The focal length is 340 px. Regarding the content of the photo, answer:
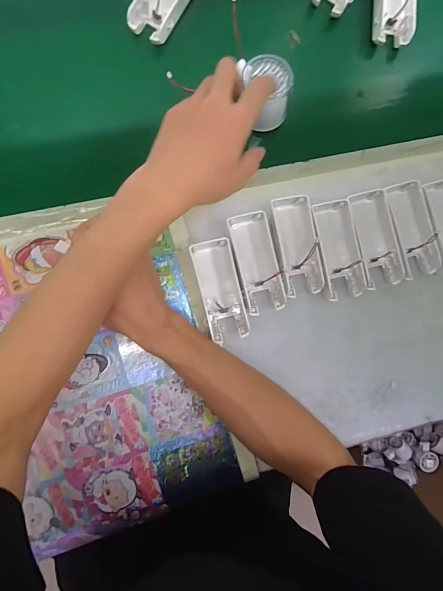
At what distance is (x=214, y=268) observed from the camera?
38.5 centimetres

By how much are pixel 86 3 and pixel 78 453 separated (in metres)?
0.524

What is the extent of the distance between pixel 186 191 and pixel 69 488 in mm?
334

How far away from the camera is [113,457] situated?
1.207 ft

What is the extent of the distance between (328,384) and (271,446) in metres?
0.112

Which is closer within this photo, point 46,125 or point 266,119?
point 266,119

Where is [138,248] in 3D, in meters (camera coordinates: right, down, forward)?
(-0.066, -0.037, 0.269)

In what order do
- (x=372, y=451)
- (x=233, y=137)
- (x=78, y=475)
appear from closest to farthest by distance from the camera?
(x=233, y=137)
(x=78, y=475)
(x=372, y=451)

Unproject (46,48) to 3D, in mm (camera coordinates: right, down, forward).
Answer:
(-212, -300, 410)

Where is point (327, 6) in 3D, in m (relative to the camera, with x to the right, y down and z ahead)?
(0.136, -0.369, 0.432)

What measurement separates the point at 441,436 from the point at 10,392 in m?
1.090

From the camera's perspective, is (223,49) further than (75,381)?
Yes

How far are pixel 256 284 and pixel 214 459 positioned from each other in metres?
0.202

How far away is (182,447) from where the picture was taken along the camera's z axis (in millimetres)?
376

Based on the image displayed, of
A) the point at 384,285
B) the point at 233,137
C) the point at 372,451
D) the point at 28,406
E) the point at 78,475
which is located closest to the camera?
the point at 28,406

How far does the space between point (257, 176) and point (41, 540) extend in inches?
18.58

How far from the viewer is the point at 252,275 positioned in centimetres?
39.1

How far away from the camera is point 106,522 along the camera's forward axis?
1.216ft

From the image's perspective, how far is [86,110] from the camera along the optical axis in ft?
1.439

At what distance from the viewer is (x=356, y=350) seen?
40.3 cm

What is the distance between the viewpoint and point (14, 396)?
0.241 meters

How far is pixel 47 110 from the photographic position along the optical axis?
0.430 meters

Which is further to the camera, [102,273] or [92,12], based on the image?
[92,12]
